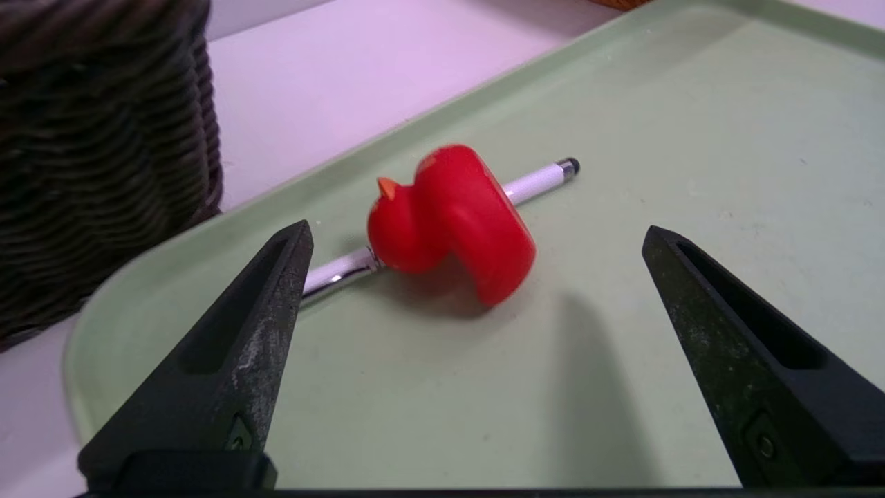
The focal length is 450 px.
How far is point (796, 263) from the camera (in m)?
0.156
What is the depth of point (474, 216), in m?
0.124
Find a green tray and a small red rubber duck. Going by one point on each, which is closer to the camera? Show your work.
Green tray: at (711, 102), depth ≈ 21.9 cm
Small red rubber duck: at (438, 216), depth ≈ 12.6 cm
Comparison: 12.6 < 21.9
Closer: small red rubber duck
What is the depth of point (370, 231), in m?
0.139
